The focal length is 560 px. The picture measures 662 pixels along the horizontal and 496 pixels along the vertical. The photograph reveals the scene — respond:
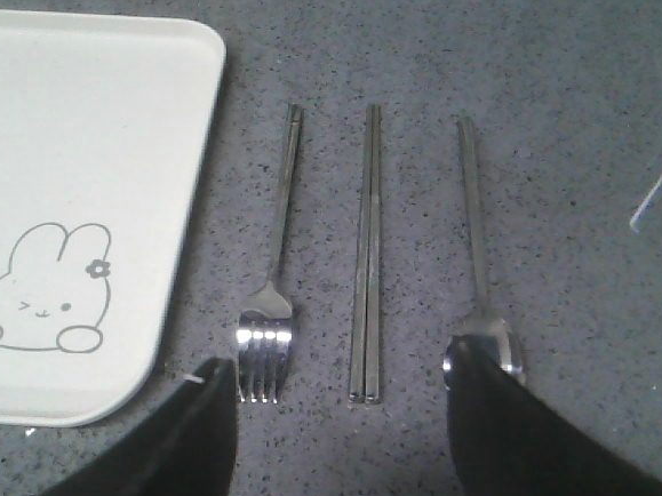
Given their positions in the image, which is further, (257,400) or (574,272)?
(574,272)

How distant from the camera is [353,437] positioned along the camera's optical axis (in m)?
0.24

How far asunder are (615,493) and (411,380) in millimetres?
192

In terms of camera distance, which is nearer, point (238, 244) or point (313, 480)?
point (313, 480)

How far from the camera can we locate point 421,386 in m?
0.25

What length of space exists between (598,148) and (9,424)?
1.099 ft

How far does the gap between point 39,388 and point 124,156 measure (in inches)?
5.39

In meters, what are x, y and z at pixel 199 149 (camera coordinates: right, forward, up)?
(-0.073, 0.313, 0.055)

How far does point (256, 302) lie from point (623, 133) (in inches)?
9.65

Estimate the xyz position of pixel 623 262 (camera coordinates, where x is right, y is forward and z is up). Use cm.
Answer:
(15.1, 29.2, -0.7)

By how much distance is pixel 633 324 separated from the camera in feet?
0.90

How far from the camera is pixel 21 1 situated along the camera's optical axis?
406 mm

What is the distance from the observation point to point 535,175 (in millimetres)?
324

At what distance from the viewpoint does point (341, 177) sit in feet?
1.05

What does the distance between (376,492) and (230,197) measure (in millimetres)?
168

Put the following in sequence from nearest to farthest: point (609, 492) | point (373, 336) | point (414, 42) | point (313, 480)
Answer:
point (609, 492)
point (313, 480)
point (373, 336)
point (414, 42)

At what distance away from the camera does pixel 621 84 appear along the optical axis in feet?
1.21

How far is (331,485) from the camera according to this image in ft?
0.76

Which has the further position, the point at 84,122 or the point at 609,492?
the point at 84,122

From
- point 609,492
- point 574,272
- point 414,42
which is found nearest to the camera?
point 609,492

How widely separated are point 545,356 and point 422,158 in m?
0.13

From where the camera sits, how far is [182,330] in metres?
0.27

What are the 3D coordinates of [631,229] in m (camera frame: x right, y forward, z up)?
(0.162, 0.304, 0.010)
